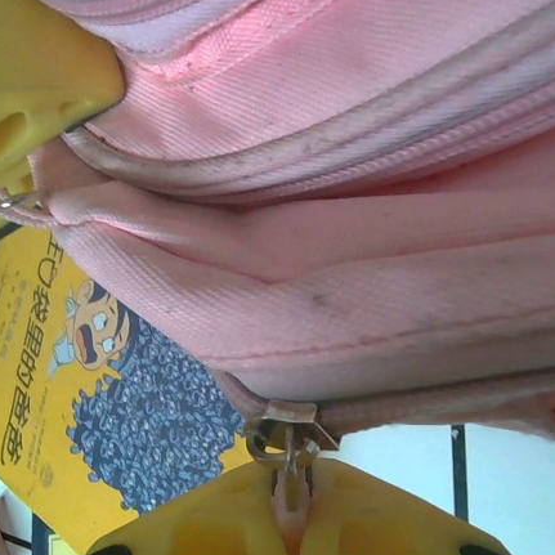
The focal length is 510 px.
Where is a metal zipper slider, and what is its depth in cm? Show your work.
Location: (289, 428)
Edges: (268, 465), (323, 429)
Size in pixels = √((323 − 268)² + (465 − 429)²) = 66 px
True size ≈ 1.2 cm
Distance from the camera = focal length × true size / size in pixels = 510 × 1.2 / 66 = 9.3 cm
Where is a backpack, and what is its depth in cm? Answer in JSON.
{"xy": [394, 205], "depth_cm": 9.6}
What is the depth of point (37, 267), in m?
0.24
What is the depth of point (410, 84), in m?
0.09
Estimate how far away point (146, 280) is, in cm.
9.5
